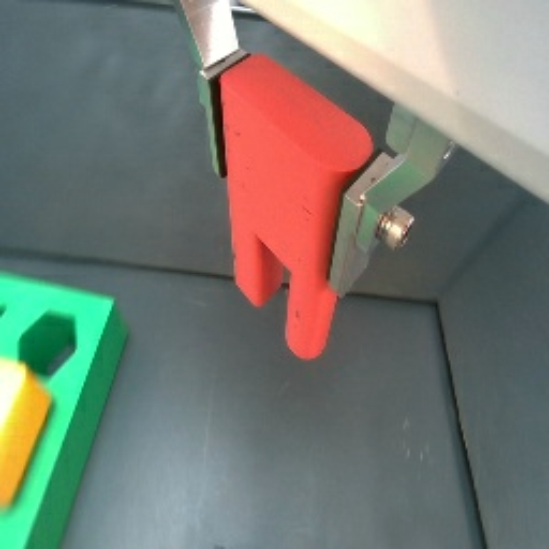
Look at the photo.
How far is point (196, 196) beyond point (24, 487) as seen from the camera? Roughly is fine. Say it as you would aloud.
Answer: Thirteen centimetres.
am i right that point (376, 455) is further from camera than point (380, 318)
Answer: No.
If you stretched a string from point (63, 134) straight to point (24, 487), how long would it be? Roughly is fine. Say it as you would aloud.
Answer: Twenty-seven centimetres.
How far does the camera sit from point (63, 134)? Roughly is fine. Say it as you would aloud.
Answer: Thirty-six centimetres.
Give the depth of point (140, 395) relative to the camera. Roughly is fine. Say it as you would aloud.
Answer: Thirty-three centimetres.
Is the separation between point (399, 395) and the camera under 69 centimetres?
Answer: Yes.
